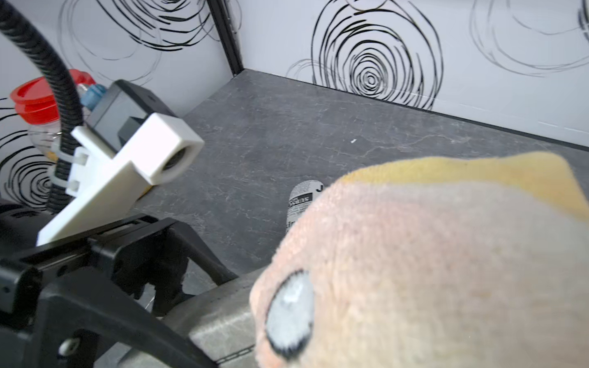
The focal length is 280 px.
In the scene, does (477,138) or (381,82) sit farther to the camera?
(381,82)

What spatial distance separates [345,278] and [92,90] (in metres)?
0.170

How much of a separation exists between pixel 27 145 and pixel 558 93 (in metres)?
0.958

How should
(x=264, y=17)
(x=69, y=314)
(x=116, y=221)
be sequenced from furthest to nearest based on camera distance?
1. (x=264, y=17)
2. (x=116, y=221)
3. (x=69, y=314)

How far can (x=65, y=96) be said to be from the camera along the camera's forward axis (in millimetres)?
142

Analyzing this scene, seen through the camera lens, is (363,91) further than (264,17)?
No

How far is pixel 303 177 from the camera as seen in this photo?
0.502 m

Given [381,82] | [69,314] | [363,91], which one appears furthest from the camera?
[363,91]

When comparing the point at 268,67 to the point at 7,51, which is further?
the point at 268,67

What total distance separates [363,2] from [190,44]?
1.494 feet

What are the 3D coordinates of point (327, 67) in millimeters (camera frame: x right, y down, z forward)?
(84, -272, 690)

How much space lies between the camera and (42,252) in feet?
0.456

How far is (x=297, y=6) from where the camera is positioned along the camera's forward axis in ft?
2.113

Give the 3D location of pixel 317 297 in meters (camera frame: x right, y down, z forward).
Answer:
(0.005, 0.024, 0.062)

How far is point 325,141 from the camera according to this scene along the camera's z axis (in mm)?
554

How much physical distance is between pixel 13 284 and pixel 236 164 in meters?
0.446

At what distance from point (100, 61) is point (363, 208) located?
73.1 centimetres

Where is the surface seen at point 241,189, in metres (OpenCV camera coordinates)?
(-0.096, 0.010, 0.513)

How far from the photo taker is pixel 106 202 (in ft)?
0.513

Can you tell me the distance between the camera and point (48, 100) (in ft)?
1.345

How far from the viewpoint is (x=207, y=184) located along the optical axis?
1.770 feet

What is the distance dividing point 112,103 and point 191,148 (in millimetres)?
43

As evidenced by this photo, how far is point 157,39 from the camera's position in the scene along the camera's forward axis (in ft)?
2.231
